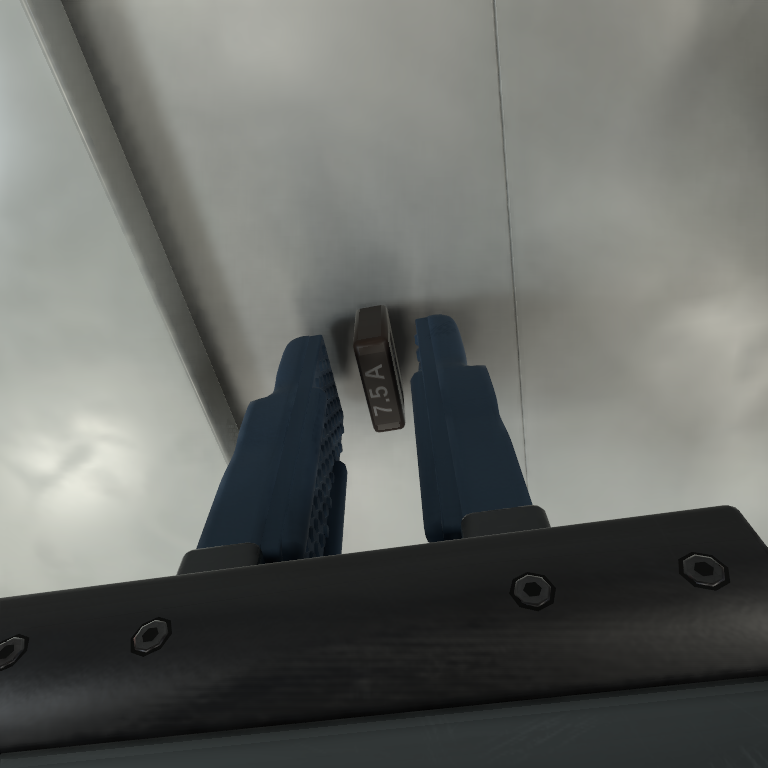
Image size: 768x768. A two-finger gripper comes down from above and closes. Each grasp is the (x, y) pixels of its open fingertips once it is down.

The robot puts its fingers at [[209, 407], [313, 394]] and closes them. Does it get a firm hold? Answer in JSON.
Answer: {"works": false, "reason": "misses"}

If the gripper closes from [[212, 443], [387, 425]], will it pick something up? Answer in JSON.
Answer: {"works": false, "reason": "finger_hits_object"}

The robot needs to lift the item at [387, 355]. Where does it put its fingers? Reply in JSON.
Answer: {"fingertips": [[325, 366], [436, 347]]}

